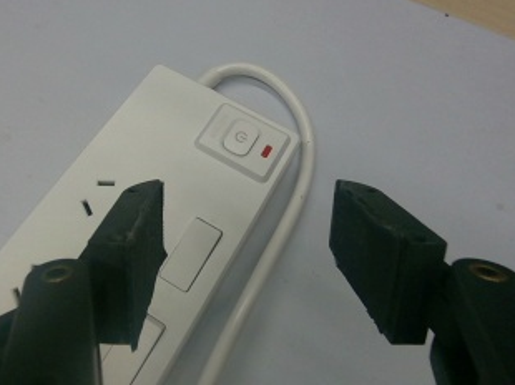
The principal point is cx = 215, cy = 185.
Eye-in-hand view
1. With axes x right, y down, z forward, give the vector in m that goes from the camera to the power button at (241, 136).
(0.012, -0.023, 0.169)
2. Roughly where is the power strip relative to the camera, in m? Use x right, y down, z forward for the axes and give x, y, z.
(-0.015, -0.022, 0.170)
